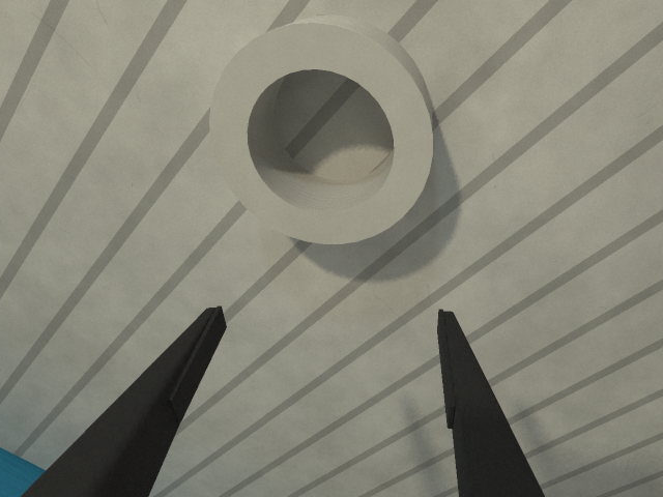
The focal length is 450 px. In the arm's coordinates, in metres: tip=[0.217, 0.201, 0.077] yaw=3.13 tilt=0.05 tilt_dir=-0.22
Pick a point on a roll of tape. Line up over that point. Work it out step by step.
Roll of tape: at (278, 173)
Spot straight below the gripper: (375, 158)
Offset right in the image ≈ -0.053 m
Offset up in the image ≈ -0.001 m
Image right, in the arm's axes = (cos(yaw), sin(yaw)) = (cos(3.13), sin(3.13)) = (-1.000, 0.012)
Image up, in the arm's axes = (-sin(yaw), cos(yaw)) = (-0.012, -1.000)
Move = offset right × image right + offset up × image up = -0.053 × (-1.000, 0.012) + (-0.001) × (-0.012, -1.000) = (0.053, 0.000) m
Target = tip + move = (0.217, 0.201) + (0.053, 0.000) = (0.270, 0.201) m
Distance to move = √(0.053² + 0.000²) = 0.053 m
Lined up before moving (within 0.02 m)? 0.053 ≥ 0.02, so no
